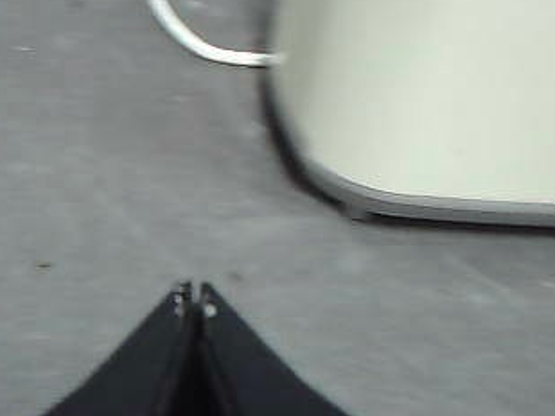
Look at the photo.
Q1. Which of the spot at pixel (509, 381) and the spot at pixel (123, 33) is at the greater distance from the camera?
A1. The spot at pixel (123, 33)

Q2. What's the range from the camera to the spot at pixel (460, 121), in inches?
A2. 12.6 inches

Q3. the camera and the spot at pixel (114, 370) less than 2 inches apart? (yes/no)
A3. No

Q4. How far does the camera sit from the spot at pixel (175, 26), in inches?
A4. 19.0 inches

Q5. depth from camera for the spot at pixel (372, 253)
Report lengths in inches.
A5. 13.7 inches

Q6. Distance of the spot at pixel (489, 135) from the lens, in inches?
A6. 12.8 inches

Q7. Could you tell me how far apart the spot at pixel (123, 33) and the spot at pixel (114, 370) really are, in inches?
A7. 15.9 inches

